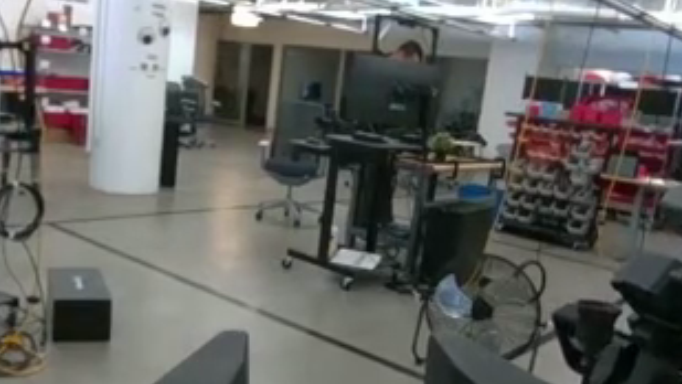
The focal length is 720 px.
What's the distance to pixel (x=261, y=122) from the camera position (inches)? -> Around 227.8 inches.
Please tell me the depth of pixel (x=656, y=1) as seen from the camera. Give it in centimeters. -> 534.3 centimeters, roughly.
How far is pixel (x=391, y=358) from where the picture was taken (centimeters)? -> About 320.9 centimeters.
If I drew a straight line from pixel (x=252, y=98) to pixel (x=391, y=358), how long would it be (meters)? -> Approximately 3.125 meters.
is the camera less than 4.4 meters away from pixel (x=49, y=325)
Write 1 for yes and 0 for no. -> 1
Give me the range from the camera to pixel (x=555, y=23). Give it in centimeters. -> Somewhere near 540.9 centimeters.
